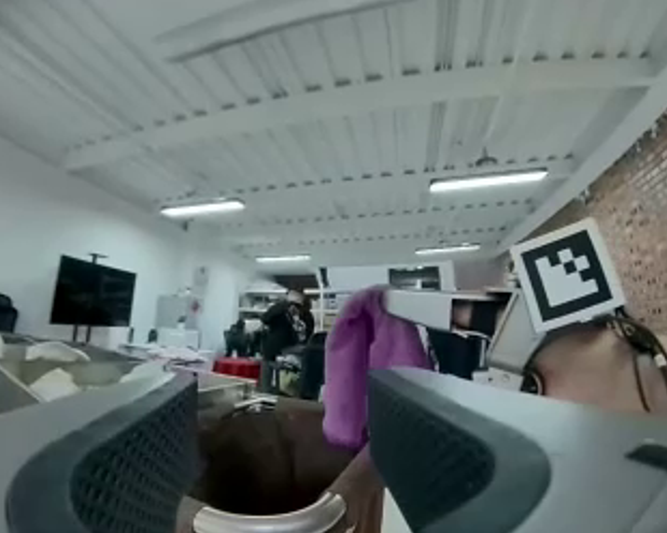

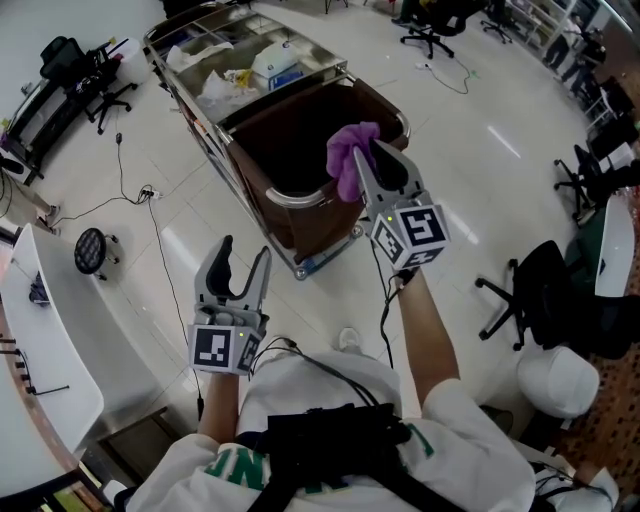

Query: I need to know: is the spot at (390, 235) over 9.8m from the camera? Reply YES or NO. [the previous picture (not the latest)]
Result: NO.
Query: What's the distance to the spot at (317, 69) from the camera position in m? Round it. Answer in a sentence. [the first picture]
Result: It's roughly 2.2m from the lens.
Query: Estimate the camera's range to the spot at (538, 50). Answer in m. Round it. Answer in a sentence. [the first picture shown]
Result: It's about 1.9m away.
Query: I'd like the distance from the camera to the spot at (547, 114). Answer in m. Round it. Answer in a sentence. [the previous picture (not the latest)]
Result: It's about 2.7m away.
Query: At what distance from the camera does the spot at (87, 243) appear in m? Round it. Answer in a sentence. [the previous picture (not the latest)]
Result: The spot at (87, 243) sits about 3.4m away.
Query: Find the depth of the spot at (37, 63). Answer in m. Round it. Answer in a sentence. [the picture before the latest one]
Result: That's 1.6m.
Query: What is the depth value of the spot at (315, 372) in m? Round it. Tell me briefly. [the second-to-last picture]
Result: Close to 2.6m.
